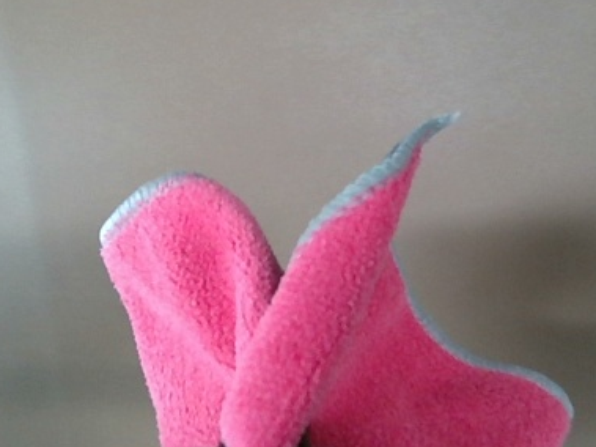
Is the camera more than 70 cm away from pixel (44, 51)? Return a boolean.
false
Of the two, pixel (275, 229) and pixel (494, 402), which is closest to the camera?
pixel (494, 402)
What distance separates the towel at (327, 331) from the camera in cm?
13.0
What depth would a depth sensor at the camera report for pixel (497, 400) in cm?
16.7
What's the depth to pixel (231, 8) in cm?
41.2
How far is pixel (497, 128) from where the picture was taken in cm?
35.1
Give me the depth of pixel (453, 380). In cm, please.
16.5
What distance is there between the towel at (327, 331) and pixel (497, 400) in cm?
6.7
